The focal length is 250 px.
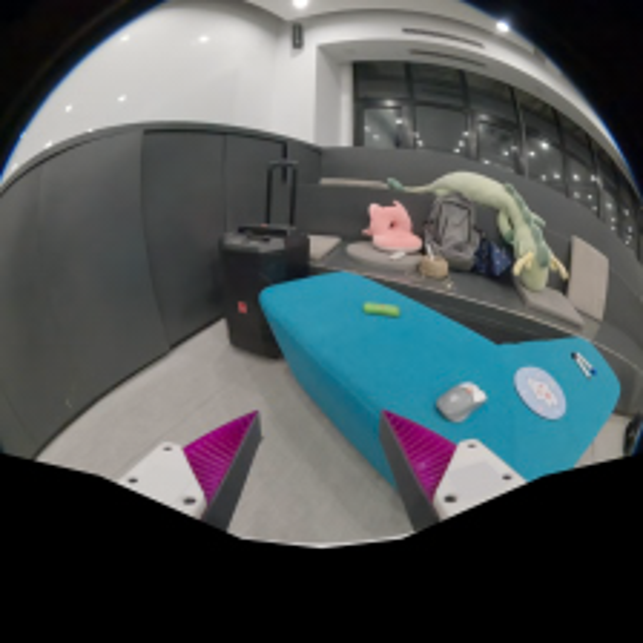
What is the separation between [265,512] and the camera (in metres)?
0.589

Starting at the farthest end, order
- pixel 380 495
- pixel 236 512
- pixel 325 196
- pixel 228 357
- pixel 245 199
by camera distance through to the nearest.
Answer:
pixel 325 196
pixel 245 199
pixel 228 357
pixel 380 495
pixel 236 512

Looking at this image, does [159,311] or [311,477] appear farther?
[159,311]

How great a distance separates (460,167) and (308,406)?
2010 mm

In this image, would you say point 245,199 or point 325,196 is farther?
point 325,196

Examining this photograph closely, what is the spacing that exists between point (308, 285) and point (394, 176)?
58.84 inches

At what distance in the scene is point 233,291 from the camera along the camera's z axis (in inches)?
41.05

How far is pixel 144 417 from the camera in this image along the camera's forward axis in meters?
0.794

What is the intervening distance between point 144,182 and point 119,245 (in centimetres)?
29.1

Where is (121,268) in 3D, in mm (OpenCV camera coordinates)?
(-821, -214, 764)

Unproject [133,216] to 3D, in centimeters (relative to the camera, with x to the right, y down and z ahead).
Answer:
(-76.3, -42.1, 72.8)

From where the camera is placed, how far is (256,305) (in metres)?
1.026

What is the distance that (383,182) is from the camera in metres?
1.837

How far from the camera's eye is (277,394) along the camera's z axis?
102.1cm

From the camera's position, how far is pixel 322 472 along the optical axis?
0.738 meters

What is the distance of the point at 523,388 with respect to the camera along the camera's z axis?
0.443 m

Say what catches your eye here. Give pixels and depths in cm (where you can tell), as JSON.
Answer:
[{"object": "pale green plush toy", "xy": [480, 188], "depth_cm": 114.1}, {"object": "mouse", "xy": [463, 400], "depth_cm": 40.8}, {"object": "round white disc", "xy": [538, 388]}, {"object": "long table", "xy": [374, 340], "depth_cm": 64.4}, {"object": "dark suitcase", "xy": [259, 285], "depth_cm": 96.8}]

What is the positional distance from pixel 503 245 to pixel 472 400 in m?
1.265
